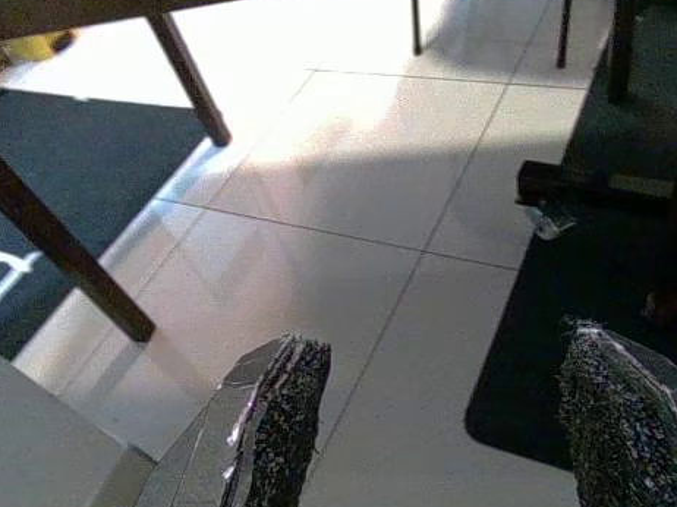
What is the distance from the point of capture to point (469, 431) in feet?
2.76

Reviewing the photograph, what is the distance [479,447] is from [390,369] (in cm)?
19.0

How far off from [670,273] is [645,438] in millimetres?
820

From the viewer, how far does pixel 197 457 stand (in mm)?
74

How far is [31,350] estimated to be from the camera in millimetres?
1169

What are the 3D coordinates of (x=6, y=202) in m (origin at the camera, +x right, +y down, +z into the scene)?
(-0.477, -0.072, 0.889)

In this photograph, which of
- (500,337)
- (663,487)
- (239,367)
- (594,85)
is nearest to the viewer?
(663,487)

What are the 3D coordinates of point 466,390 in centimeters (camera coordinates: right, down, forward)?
(19.7, 21.0, 88.1)

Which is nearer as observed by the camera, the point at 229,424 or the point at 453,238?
the point at 229,424

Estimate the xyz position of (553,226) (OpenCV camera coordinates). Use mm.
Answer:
(354, -44, 949)

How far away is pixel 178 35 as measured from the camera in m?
1.27

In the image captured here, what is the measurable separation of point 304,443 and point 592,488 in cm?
4.5

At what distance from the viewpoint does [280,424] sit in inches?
3.26

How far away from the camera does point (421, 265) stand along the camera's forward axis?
105.5cm

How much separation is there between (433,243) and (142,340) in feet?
1.85

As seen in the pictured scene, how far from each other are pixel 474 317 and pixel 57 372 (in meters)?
0.77

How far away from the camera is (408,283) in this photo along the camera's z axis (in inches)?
40.83

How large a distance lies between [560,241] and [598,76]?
456 mm

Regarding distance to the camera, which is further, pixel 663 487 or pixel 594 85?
pixel 594 85

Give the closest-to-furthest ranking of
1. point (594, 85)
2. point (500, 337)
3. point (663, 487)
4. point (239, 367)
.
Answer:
point (663, 487) < point (239, 367) < point (500, 337) < point (594, 85)

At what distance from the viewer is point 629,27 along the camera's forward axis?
1.04 m

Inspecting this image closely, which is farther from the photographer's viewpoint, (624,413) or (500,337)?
(500,337)

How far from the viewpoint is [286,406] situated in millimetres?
86
